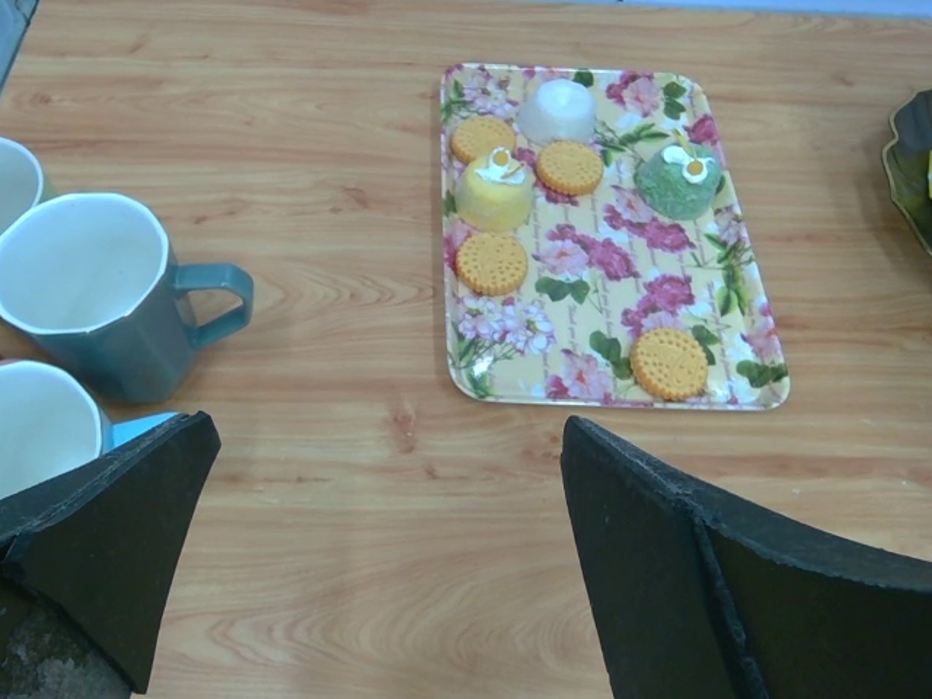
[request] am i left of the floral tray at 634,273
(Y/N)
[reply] Y
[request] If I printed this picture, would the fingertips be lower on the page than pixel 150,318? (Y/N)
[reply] Y
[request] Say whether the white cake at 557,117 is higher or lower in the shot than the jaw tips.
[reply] higher
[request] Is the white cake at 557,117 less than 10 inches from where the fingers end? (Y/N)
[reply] N
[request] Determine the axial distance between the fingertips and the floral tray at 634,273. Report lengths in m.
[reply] 0.236 metres
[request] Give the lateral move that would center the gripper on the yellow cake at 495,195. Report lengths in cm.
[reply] 7.5 centimetres right
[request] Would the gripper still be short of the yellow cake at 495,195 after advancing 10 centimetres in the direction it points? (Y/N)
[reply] Y
